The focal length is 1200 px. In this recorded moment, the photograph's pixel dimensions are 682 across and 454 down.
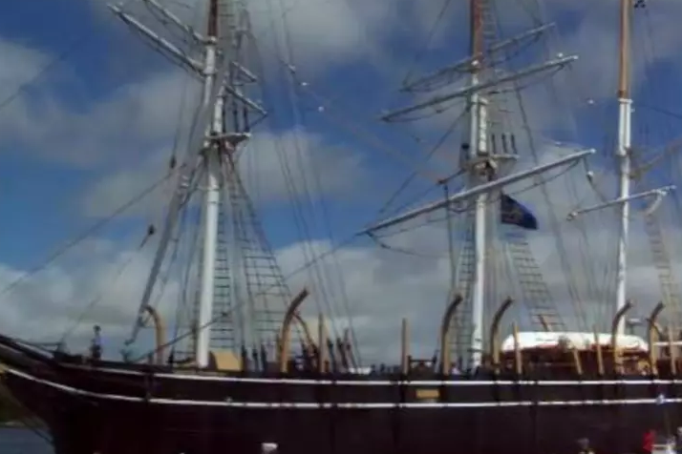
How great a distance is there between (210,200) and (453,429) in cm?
1335

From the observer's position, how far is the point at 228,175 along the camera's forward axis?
47.5 meters

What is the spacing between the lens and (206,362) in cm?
4447

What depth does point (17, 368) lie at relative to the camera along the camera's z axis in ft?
140

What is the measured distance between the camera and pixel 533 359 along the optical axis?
57.6m

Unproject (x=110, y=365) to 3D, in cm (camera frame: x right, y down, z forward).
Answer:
(-799, 482, 4174)

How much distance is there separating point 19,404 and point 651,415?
29981 millimetres

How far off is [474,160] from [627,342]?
13.0 m

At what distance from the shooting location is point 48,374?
1668 inches

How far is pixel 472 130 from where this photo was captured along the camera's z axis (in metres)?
61.7

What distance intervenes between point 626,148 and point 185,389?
124 feet

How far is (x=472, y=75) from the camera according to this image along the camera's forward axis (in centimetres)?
6169

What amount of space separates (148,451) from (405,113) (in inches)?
1092

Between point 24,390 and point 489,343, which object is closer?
point 24,390

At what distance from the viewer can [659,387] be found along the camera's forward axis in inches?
2281

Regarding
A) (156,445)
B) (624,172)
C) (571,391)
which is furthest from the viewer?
(624,172)

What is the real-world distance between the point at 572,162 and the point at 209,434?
26.4m

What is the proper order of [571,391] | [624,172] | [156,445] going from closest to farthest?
[156,445] → [571,391] → [624,172]

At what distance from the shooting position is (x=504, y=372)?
50.9 metres

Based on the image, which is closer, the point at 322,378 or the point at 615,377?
the point at 322,378

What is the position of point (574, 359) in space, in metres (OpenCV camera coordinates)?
(10.88, 6.16, 55.49)

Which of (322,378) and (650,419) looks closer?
(322,378)

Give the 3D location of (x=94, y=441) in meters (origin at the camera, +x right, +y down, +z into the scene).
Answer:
(-8.58, 7.45, 41.90)
